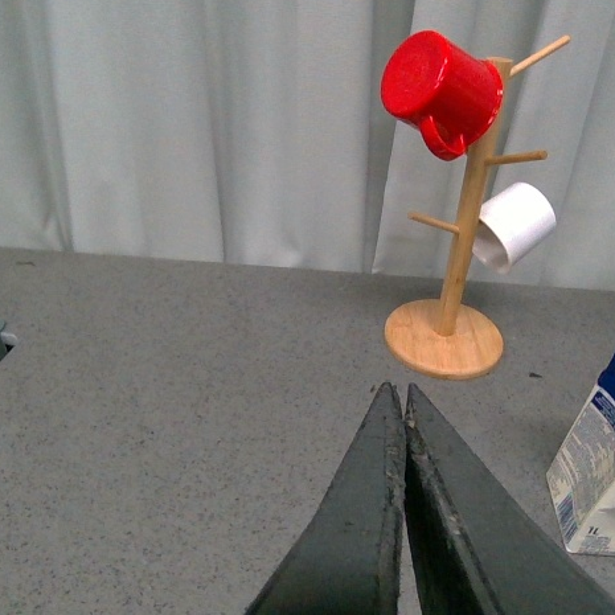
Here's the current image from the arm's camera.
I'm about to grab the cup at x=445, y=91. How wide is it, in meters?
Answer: ~0.091m
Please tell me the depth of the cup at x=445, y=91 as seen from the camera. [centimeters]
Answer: ~38.2cm
